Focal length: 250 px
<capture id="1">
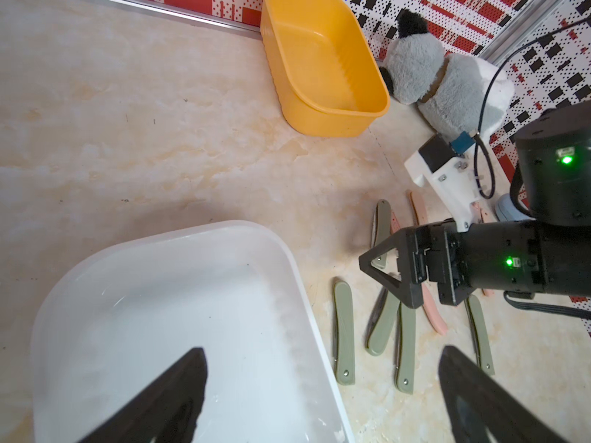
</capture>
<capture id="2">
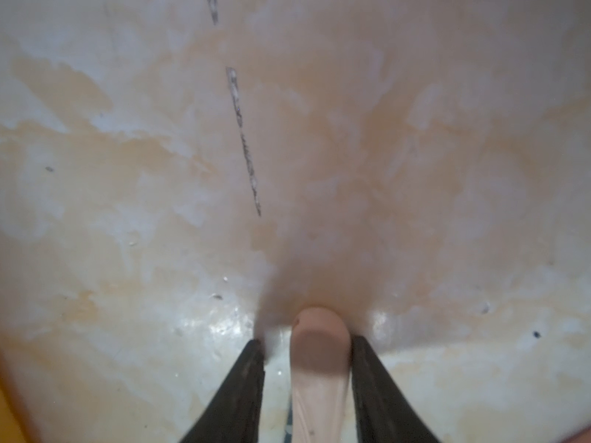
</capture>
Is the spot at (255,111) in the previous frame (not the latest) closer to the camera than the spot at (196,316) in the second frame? no
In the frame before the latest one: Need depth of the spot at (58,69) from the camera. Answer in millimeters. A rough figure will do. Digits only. 283
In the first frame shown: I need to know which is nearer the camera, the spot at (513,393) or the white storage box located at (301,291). white storage box located at (301,291)
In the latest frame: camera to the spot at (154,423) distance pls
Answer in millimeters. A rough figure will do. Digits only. 112
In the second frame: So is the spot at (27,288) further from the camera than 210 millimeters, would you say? no
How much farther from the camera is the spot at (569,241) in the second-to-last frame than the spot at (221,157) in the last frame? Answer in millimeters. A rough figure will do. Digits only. 65
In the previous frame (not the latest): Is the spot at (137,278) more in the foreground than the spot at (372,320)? yes
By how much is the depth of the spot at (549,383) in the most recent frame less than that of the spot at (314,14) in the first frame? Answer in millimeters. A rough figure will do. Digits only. 327
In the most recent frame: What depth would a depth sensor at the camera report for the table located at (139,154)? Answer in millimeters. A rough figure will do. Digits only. 81
